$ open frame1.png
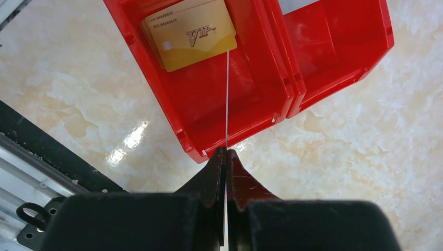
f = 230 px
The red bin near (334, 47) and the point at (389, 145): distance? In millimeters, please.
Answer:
About 201 mm.
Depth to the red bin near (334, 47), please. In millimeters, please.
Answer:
About 295 mm.
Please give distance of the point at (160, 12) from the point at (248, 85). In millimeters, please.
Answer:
About 129 mm.
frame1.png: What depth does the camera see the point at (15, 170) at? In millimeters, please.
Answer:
About 251 mm.
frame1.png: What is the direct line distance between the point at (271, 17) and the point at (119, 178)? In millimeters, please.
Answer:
About 251 mm.
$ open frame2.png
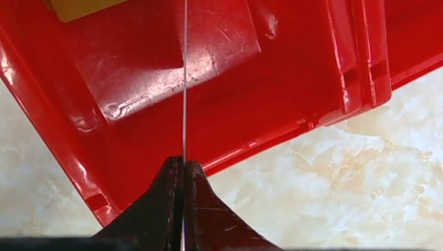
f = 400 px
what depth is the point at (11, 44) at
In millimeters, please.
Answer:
About 113 mm.
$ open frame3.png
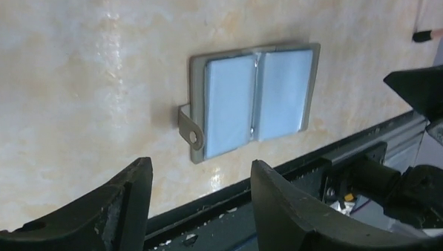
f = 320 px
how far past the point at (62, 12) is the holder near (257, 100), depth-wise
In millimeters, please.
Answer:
About 138 mm.
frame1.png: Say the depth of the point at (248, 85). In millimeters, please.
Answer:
About 286 mm.
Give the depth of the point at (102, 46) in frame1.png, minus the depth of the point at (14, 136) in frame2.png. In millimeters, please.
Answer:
35 mm.
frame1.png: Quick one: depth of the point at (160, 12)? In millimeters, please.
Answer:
About 228 mm.
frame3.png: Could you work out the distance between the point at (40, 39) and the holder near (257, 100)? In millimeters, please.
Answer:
About 208 mm.
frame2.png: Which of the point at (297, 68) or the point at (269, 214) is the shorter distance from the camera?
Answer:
The point at (297, 68).
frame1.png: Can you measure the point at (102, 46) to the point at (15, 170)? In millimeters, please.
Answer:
About 171 mm.
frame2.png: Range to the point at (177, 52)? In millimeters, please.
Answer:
About 213 mm.
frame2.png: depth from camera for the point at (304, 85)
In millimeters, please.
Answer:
About 198 mm.
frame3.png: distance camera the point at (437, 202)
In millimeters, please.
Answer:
About 453 mm.
